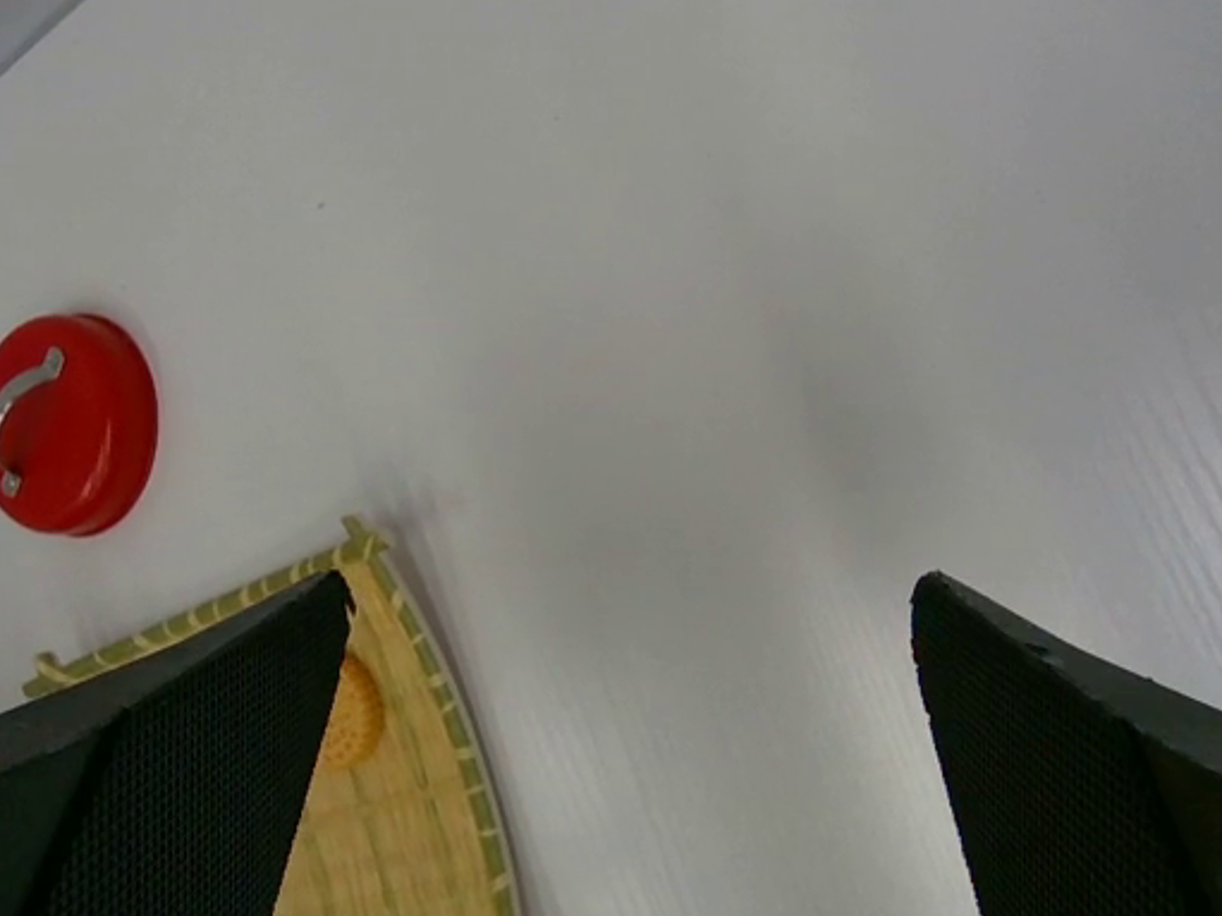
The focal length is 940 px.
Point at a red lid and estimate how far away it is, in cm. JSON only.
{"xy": [63, 393], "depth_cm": 43.3}
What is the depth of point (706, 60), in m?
0.333
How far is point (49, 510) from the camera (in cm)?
43.8
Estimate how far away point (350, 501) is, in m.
0.393
